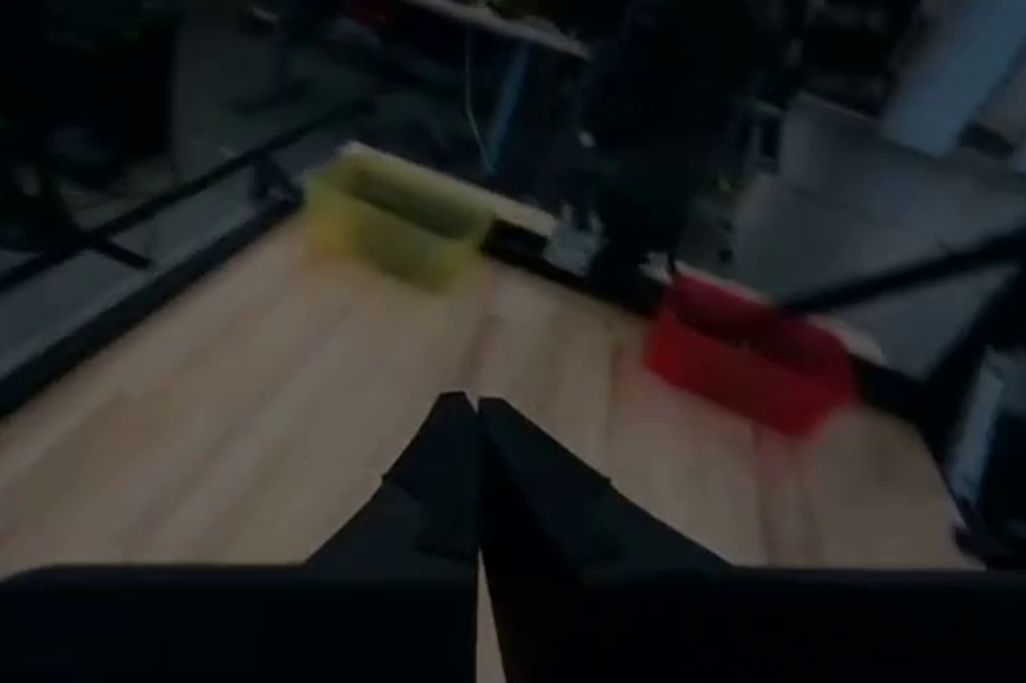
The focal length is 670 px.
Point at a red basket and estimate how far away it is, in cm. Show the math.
Location: (756, 360)
Edge pixels: (658, 318), (850, 400)
Size in the image = sqrt((850 - 658)**2 + (400 - 318)**2) = 209 px
Actual size ~ 18.4 cm
Distance = focal length * actual size / size in the image = 670 * 18.4 / 209 = 59.0 cm
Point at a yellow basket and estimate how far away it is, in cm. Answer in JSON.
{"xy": [389, 217], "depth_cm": 66.9}
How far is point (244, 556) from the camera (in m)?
0.40
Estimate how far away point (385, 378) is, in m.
0.56
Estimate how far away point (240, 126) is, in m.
2.95
